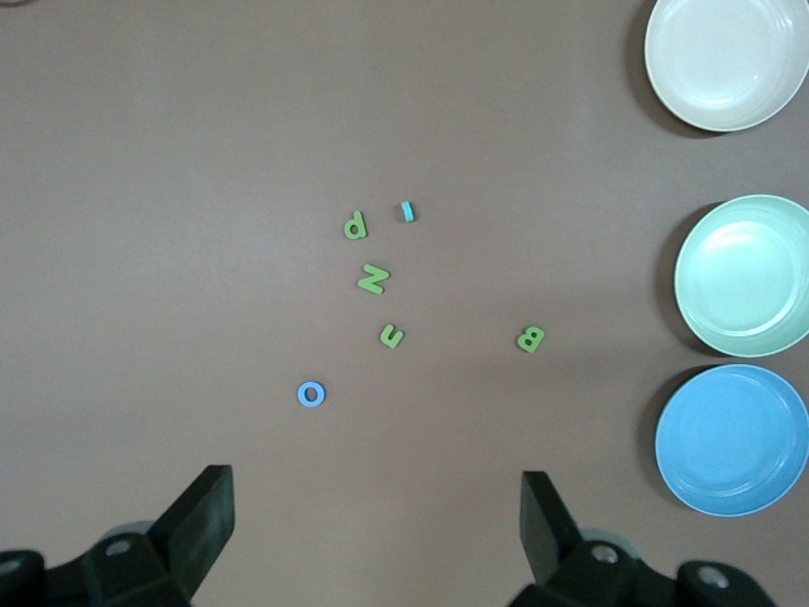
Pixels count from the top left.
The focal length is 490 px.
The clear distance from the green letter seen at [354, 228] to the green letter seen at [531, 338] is 23 centimeters.
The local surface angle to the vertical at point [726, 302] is 89 degrees.
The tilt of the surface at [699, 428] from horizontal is 2 degrees.
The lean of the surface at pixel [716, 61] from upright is 89 degrees.
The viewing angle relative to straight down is 4 degrees.
